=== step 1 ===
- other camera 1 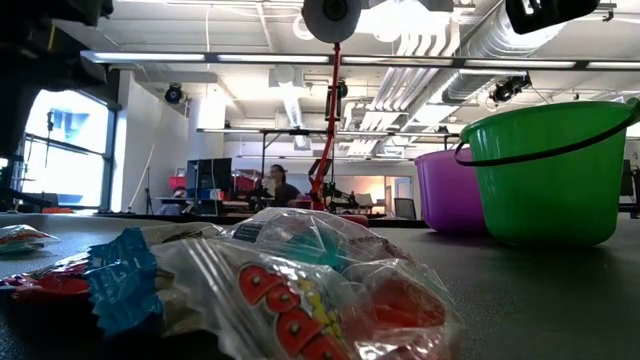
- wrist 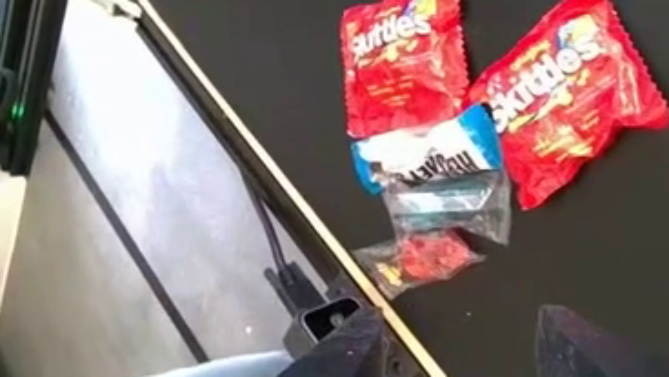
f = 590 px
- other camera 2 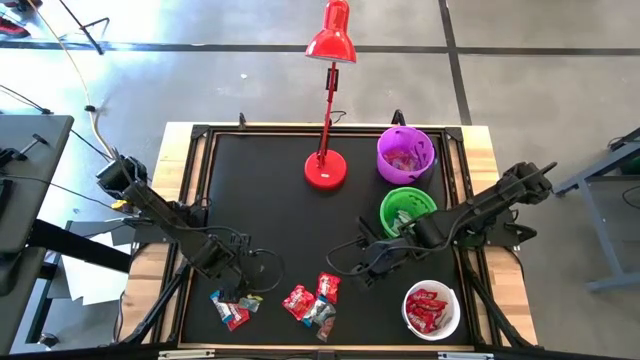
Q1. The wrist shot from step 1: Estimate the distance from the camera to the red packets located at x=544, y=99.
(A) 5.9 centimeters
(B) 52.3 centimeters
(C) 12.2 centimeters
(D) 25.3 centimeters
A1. D

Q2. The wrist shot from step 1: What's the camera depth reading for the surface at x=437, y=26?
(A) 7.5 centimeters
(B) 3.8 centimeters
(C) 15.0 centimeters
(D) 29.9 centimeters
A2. D

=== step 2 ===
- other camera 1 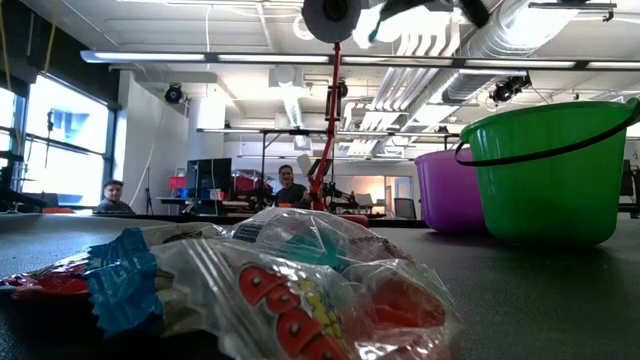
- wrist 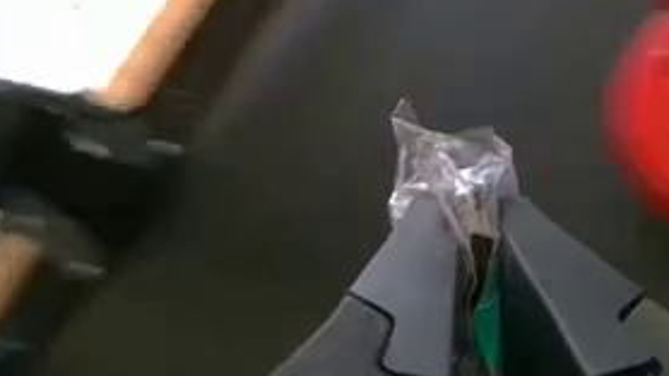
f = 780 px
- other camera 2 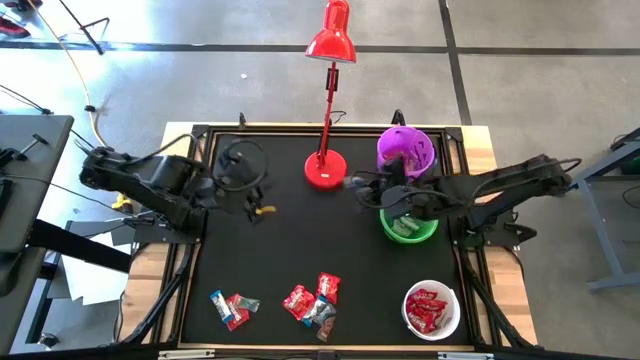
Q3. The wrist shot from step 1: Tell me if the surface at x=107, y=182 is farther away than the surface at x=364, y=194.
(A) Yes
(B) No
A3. A

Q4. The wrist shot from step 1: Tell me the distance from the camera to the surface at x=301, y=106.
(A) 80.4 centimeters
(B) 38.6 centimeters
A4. B

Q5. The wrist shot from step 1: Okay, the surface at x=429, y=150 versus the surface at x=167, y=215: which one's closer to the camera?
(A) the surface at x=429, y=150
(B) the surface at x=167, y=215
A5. A

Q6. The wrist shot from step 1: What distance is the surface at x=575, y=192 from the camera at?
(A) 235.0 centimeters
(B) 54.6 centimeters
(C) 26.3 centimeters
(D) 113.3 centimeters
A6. C

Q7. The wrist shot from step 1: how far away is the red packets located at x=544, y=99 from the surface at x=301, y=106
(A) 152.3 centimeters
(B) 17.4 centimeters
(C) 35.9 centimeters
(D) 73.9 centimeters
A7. B

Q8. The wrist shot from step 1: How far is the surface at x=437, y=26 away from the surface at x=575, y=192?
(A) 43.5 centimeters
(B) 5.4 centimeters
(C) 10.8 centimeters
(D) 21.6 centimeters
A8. C

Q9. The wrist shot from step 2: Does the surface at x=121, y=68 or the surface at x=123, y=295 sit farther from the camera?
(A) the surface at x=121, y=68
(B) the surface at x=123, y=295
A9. A

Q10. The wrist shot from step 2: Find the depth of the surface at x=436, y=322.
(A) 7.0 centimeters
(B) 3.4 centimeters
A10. A

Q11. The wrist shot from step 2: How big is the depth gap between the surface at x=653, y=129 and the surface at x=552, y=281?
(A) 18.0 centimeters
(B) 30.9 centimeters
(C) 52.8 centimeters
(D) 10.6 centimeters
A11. B

